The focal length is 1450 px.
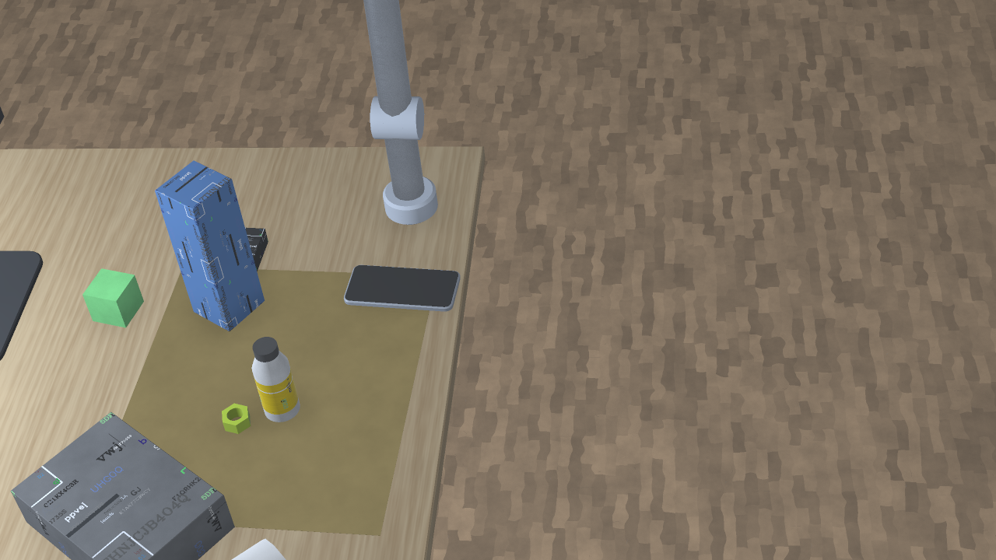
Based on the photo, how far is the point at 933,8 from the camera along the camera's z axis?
3730 mm

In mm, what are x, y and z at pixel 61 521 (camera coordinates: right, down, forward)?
(-497, 275, 1650)

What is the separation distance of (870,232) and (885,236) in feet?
0.107

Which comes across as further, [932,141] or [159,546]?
[932,141]

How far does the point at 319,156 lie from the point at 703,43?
1762mm

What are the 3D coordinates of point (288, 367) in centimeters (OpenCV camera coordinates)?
(-25.6, 10.7, 177.1)

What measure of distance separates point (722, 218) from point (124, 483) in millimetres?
1846

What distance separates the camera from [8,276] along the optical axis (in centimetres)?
202.9

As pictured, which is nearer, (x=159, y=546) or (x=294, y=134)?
(x=159, y=546)

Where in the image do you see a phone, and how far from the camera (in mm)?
[402,288], 1955 mm

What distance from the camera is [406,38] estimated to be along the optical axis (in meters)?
3.815

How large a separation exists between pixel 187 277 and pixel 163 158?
36.4cm

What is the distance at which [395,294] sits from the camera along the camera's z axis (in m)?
1.948

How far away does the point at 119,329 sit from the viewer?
1952 millimetres

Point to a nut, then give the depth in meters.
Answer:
(238, 423), 1.795 meters

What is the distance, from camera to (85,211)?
2131mm

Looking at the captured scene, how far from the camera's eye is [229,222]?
1844mm

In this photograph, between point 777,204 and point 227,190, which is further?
point 777,204

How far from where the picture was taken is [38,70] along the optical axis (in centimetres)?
383.9
